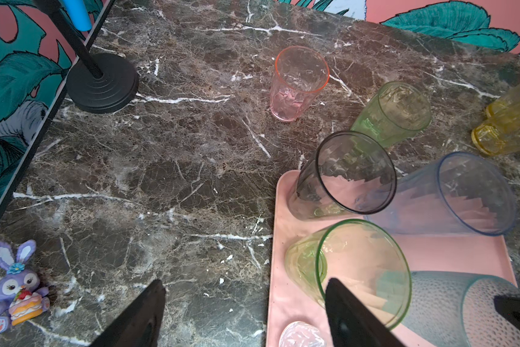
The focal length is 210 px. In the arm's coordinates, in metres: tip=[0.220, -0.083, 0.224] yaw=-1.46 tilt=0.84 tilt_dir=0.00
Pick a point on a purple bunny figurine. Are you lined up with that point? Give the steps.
Purple bunny figurine: at (24, 302)
Going straight down, the gripper lands at: (222, 268)
Offset right in the image ≈ -0.222 m
Offset up in the image ≈ -0.030 m
Image right, in the arm's axes = (cos(yaw), sin(yaw)) = (cos(-1.46), sin(-1.46)) = (0.111, -0.994)
Image up, in the arm's axes = (-sin(yaw), cos(yaw)) = (0.994, 0.111)
Move = offset right × image right + offset up × image up = -0.222 × (0.111, -0.994) + (-0.030) × (0.994, 0.111) = (-0.054, 0.217) m
Goal = tip + move = (0.220, -0.083) + (-0.054, 0.217) = (0.166, 0.134) m
Length of the move = √((-0.054)² + 0.217²) = 0.224 m
Lined up (within 0.02 m)? 0.224 ≥ 0.02, so no
